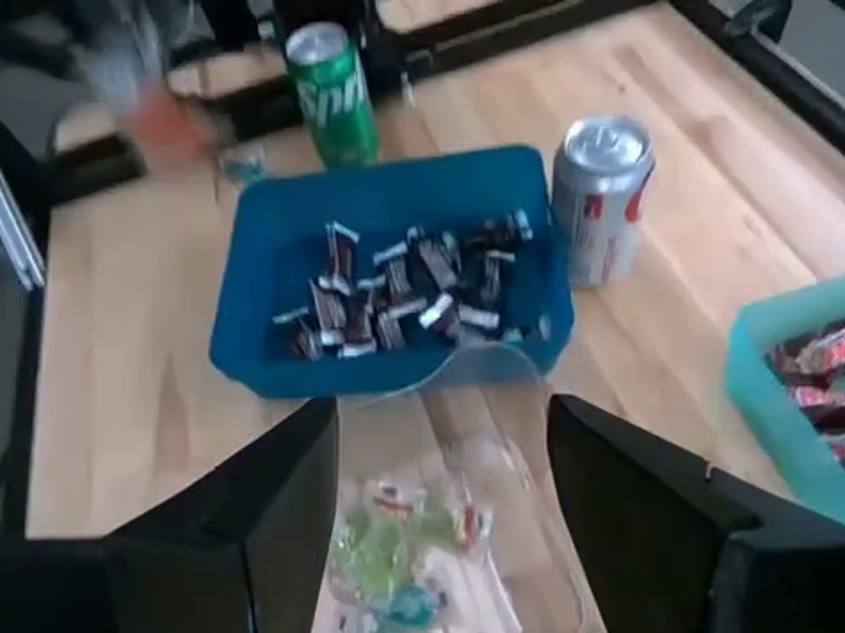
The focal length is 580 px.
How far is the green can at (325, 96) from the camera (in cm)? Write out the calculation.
Real span ≈ 6.2 cm
Opposite edges: (299, 103), (367, 87)
Span in the image = sqrt((367 - 299)^2 + (103 - 87)^2) = 70 px
Distance from the camera = focal length * real span / span in the image = 580 * 6.2 / 70 = 51.4 cm
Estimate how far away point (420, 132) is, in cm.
59.7
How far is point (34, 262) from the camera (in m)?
0.573
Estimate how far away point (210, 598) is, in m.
0.051
